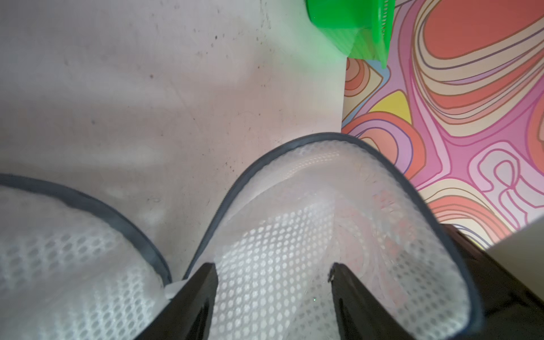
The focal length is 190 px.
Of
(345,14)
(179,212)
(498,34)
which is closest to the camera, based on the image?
(179,212)

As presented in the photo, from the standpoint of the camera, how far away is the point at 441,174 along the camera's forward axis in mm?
521

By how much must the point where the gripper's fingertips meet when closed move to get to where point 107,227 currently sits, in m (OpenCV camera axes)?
(-0.083, -0.022, 0.000)

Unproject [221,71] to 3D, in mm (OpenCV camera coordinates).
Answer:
(-40, -70, 148)

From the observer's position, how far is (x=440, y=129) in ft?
1.662

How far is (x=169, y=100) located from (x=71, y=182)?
0.200ft

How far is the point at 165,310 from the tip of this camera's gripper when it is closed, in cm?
4.8

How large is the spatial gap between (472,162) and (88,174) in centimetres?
71.7

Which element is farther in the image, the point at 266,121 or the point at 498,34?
the point at 498,34

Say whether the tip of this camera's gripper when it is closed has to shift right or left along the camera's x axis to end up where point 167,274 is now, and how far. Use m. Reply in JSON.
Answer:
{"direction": "left", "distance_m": 0.071}

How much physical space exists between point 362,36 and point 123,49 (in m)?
0.308

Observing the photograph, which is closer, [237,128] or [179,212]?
[179,212]

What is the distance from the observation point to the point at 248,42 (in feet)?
0.564

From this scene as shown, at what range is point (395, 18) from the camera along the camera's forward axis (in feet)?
1.698

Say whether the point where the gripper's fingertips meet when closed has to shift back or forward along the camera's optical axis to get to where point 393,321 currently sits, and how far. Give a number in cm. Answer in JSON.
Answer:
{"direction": "back", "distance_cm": 3.4}

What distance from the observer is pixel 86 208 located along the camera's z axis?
0.088 meters

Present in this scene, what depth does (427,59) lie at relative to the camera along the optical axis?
49.7cm

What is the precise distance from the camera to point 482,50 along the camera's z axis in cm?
44.4

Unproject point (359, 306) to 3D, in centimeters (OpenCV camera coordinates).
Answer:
(3.1, 4.6, 6.7)

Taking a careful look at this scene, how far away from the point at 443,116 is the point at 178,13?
63.7 centimetres

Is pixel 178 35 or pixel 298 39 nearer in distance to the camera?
pixel 178 35

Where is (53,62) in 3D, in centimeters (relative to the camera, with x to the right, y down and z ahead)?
(-8.6, -3.9, 7.4)

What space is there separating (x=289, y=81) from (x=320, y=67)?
13.2 centimetres

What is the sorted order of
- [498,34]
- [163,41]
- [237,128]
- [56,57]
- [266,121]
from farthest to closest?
1. [498,34]
2. [266,121]
3. [237,128]
4. [163,41]
5. [56,57]

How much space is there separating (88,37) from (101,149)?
0.045 metres

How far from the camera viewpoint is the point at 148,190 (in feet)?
0.367

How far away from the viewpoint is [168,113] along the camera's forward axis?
0.116 m
